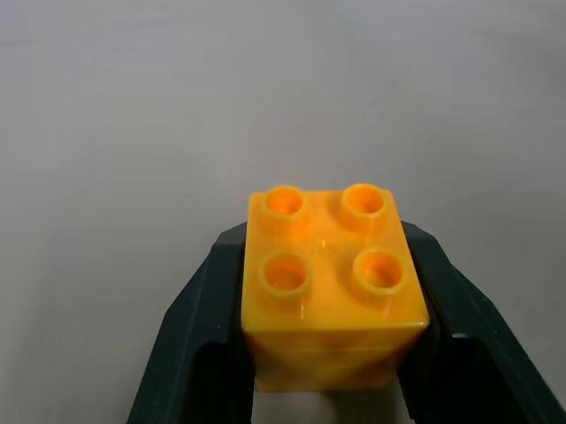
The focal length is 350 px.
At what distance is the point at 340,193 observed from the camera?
78mm

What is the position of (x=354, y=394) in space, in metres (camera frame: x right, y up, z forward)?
(0.016, -0.041, 0.079)

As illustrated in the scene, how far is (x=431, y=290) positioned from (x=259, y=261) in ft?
0.107

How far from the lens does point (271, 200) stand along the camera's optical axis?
2.86 inches

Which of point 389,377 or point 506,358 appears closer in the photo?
point 506,358

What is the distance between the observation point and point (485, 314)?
59mm

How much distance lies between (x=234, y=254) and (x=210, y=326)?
0.019m

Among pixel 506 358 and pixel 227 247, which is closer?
pixel 506 358

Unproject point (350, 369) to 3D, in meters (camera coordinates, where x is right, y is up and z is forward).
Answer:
(0.014, -0.033, 0.072)

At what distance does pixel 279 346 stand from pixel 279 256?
1.6cm

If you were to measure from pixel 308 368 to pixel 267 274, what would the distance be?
23mm

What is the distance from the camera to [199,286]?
2.59 inches

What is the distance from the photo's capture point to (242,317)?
0.061 meters

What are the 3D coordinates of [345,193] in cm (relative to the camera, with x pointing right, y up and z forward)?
(1.3, 0.4, 7.3)

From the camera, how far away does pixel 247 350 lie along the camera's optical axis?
64mm

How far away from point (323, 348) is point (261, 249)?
0.072 ft

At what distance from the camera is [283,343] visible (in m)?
0.062

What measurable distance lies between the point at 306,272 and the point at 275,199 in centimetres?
1.8

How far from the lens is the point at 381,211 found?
0.069 meters

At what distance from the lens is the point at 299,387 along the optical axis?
3.10 inches
